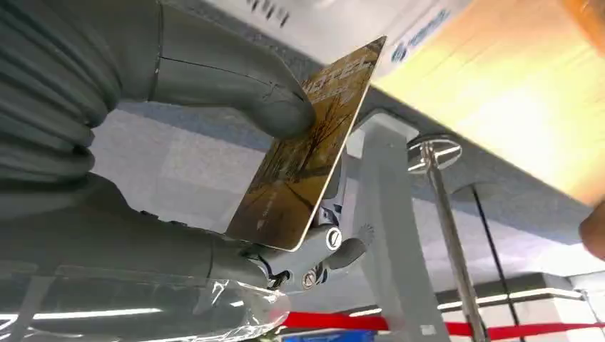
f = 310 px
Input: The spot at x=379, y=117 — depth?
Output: Approximately 54.0 inches.
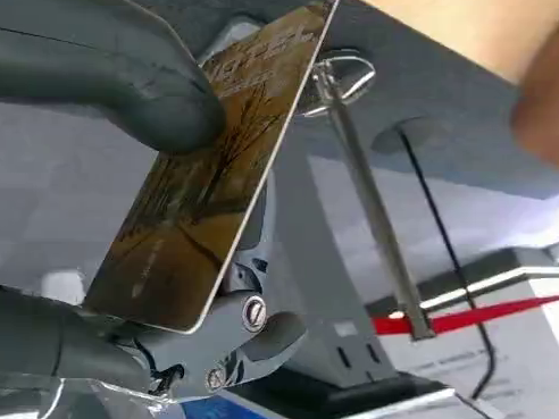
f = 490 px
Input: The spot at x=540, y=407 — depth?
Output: Approximately 193.0 inches.
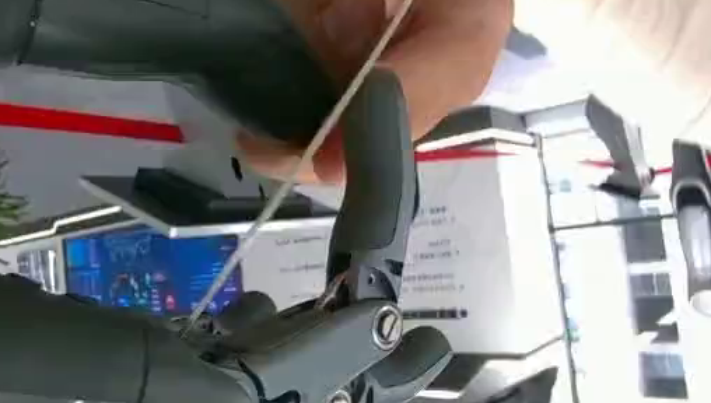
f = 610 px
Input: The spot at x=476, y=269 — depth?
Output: Approximately 219.6 inches.
